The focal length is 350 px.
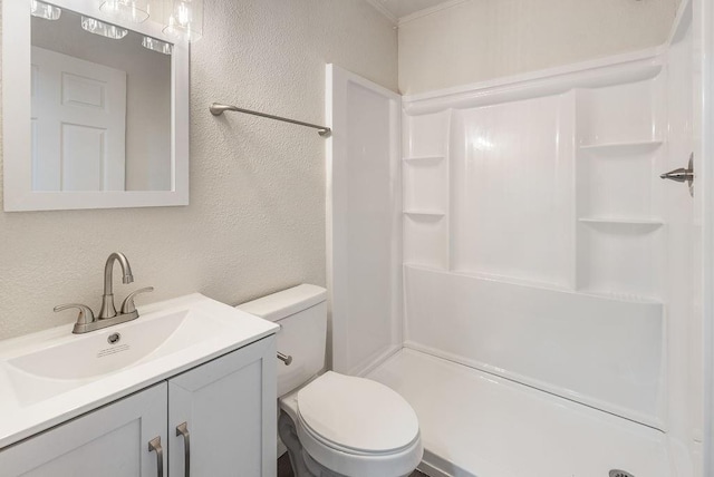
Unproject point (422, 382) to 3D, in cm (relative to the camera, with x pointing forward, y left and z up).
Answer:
(209, -40, -88)

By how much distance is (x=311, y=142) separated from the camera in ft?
5.72

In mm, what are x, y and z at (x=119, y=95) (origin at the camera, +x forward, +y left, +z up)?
(1094, 752, 454)

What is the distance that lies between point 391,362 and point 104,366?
1710 mm

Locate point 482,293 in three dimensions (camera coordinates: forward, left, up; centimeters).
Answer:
(214, -78, -34)

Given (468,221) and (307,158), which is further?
(468,221)

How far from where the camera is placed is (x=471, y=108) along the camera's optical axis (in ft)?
7.11

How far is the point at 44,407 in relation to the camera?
0.64 meters

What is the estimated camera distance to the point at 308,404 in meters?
1.29

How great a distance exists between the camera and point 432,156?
229 centimetres

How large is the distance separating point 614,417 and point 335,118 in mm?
2095

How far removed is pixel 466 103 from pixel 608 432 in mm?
1920

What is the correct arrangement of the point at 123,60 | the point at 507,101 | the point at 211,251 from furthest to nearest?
1. the point at 507,101
2. the point at 211,251
3. the point at 123,60

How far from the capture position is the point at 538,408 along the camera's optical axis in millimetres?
1837

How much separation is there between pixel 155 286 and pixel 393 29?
219cm

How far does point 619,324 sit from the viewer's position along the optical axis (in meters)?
1.73

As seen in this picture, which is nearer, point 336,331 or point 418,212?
point 336,331

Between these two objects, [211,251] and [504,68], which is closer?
[211,251]

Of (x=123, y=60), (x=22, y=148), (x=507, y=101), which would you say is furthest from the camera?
(x=507, y=101)

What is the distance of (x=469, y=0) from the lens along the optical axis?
210 centimetres

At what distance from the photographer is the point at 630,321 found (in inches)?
66.9

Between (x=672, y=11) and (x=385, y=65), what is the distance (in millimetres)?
1434

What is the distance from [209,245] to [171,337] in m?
0.38
